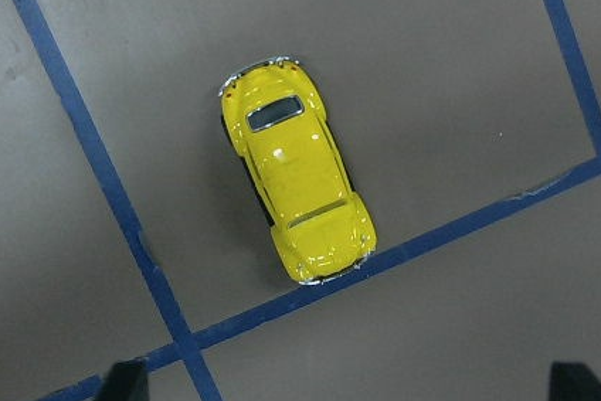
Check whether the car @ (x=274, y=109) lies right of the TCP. No
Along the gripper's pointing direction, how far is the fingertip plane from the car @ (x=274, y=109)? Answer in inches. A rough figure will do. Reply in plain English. The gripper's remaining advance to be level with the car @ (x=274, y=109) is 6 in.
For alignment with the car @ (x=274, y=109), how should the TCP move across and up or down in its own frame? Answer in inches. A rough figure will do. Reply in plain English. Aligning the claw with the car @ (x=274, y=109) in the gripper frame takes 1 in to the left and 2 in up.
